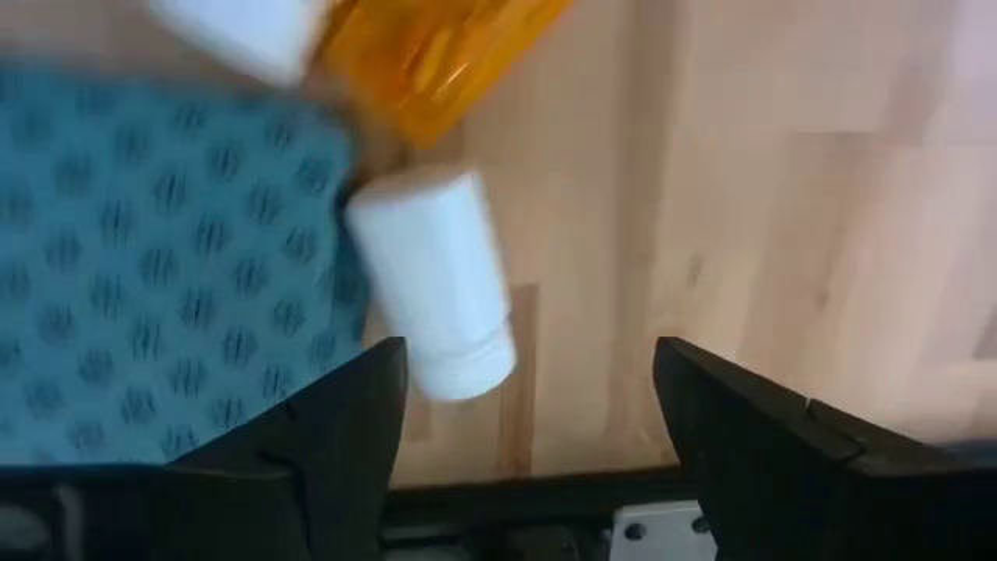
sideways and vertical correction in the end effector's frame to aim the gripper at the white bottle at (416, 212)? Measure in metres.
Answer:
left 0.032 m / up 0.024 m
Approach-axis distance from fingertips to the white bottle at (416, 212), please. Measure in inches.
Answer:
1.6 in
